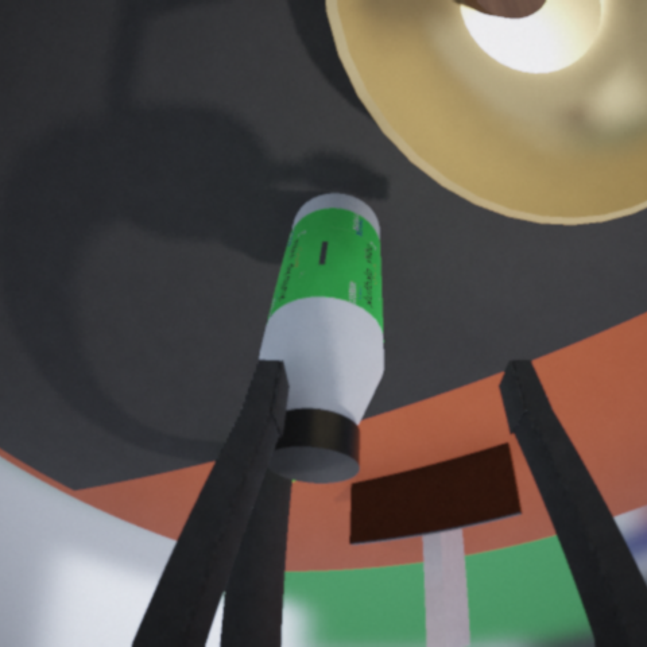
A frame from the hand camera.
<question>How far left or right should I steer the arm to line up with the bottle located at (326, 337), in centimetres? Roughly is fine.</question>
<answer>The lateral shift required before the jaws line up with the bottle located at (326, 337) is 2 centimeters to the left.</answer>
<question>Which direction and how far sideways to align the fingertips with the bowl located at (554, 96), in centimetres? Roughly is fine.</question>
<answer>Measured left/right from the fingertips, the bowl located at (554, 96) sits 8 centimeters to the right.</answer>
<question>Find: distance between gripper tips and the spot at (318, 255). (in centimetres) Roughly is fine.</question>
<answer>The spot at (318, 255) lies roughly 6 centimeters from the fingertips.</answer>
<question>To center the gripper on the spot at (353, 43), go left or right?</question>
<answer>Relative to the gripper, the spot at (353, 43) is on the left.</answer>
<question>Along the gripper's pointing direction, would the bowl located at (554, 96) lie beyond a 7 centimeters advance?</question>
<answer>yes</answer>
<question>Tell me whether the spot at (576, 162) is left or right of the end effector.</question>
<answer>Horizontally, the spot at (576, 162) is offset from the gripper to the right.</answer>
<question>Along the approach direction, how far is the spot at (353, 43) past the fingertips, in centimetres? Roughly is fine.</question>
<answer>Moving straight along its axis, the tool tip reaches the level of the spot at (353, 43) after 6 centimeters.</answer>
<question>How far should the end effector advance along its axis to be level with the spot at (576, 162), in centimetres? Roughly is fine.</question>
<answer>For the fingertips to be even with the spot at (576, 162), the arm must advance 8 centimeters.</answer>
